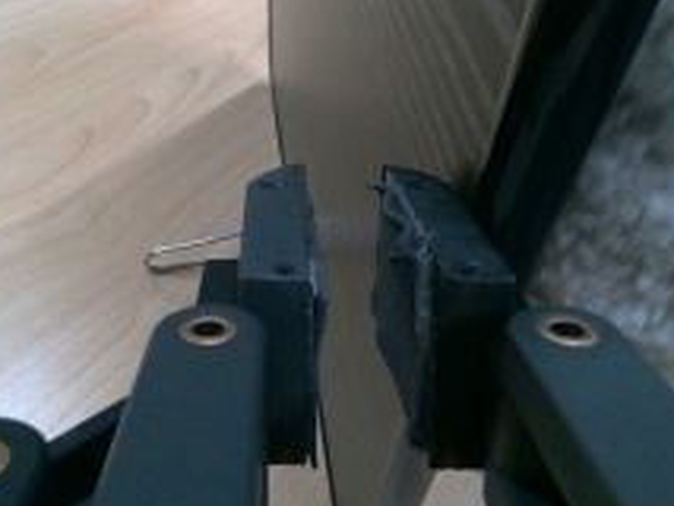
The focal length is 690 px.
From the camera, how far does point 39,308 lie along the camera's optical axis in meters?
0.276

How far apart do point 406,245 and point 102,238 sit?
24.6 cm

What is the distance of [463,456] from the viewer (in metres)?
0.089

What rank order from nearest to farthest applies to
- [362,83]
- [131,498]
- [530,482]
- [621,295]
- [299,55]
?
1. [131,498]
2. [530,482]
3. [621,295]
4. [362,83]
5. [299,55]

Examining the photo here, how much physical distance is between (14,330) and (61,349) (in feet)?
0.066

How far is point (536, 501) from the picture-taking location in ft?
0.251

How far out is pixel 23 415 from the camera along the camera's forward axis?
248 mm

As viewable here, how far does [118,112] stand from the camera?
0.362 metres

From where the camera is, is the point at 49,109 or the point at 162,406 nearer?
the point at 162,406

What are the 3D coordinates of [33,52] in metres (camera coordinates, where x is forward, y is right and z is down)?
(0.366, -0.171, -0.113)

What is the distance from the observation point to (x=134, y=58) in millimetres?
395

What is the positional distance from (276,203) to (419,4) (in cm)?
4.9

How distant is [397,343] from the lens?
95 mm

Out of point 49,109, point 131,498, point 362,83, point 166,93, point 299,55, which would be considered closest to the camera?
point 131,498

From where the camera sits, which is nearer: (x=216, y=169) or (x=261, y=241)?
(x=261, y=241)

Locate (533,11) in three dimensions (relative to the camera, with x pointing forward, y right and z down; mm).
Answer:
(74, 21, -26)

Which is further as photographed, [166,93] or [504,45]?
[166,93]

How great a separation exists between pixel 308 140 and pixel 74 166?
0.408ft

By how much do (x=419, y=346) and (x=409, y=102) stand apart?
0.216 feet

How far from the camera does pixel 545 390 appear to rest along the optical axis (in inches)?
2.69

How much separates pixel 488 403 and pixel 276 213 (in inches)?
1.47

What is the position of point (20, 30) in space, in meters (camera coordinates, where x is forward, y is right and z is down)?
(0.374, -0.182, -0.128)

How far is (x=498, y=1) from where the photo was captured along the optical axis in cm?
8.3
